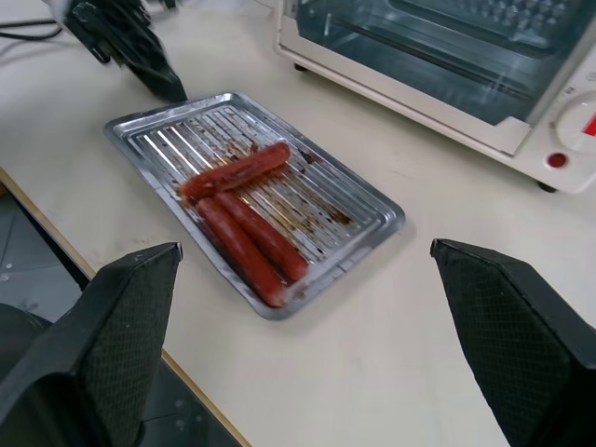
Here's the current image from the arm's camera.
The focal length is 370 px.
The depth of the surface at 301,129 is 38 centimetres.
Relative to the camera, the surface at 212,228 sits at a depth of 25 centimetres.
The straight-line distance between the surface at 219,416 and the surface at 124,135 is 24 centimetres.
The surface at 219,416 lies at roughly 19 centimetres from the camera.
The range from the camera to the surface at 251,71 is 45 centimetres.
From the viewpoint of this photo, the surface at 167,179 is 29 centimetres away.
From where the picture was taken, the surface at 413,207 is about 31 centimetres away.
